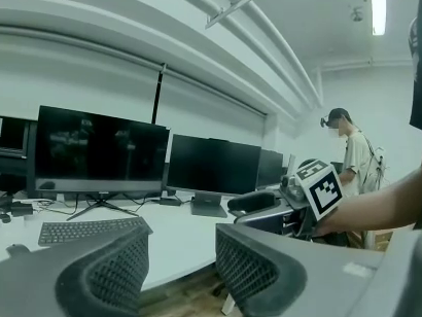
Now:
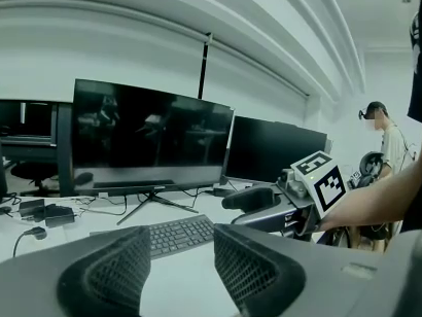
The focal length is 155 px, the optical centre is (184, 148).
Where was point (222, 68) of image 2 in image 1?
[178, 94]
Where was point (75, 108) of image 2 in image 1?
[39, 127]
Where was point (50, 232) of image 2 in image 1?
[14, 219]
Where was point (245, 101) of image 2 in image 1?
[199, 122]
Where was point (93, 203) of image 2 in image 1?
[51, 205]
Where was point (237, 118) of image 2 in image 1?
[177, 137]
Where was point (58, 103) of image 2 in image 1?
[30, 121]
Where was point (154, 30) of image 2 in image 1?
[116, 61]
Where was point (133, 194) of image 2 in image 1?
[84, 199]
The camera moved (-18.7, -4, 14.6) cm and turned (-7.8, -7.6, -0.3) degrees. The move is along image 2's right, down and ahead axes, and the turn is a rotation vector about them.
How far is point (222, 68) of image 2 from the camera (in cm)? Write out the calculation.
In image 1: (178, 94)
Lens distortion: too large to triangulate
Estimated depth ≈ 110.8 cm
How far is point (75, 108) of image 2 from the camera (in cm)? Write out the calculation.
In image 1: (39, 127)
Lens distortion: too large to triangulate
Estimated depth ≈ 39.7 cm
